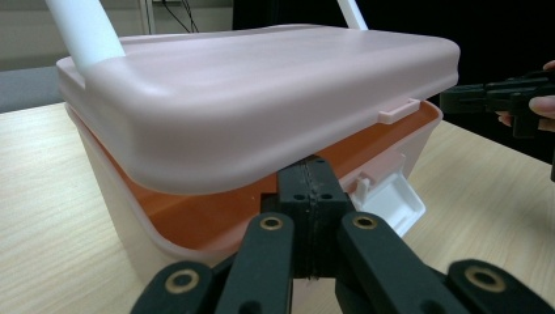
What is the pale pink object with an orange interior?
A lidded box
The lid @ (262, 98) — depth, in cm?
approximately 8.0 centimeters
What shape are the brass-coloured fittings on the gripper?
Round rings
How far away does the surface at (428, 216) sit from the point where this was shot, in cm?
approximately 30.1 centimeters
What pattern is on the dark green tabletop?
The tabletop isn't dark green; it's light wood-grain
